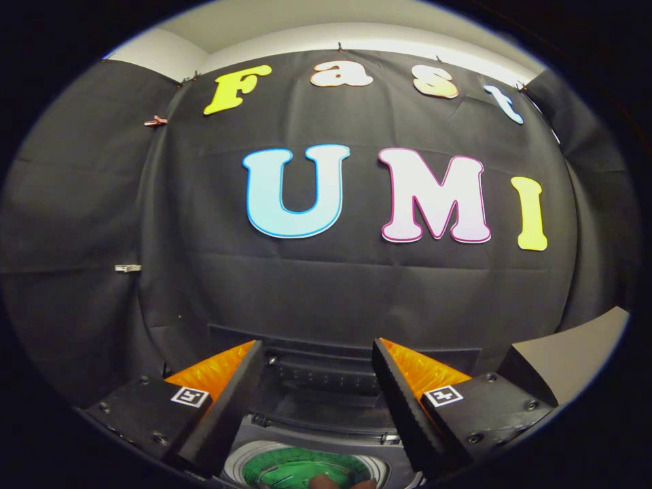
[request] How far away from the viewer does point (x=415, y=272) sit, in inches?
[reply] 23.0 inches
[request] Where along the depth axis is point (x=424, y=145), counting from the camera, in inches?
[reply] 23.4 inches
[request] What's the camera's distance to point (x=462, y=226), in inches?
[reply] 22.6 inches
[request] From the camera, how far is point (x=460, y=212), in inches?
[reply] 22.7 inches
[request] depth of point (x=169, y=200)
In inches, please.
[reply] 26.7 inches
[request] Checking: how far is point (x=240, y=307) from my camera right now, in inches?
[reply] 24.7 inches
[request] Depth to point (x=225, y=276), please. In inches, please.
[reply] 25.1 inches
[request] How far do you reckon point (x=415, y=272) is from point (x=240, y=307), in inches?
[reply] 21.1 inches
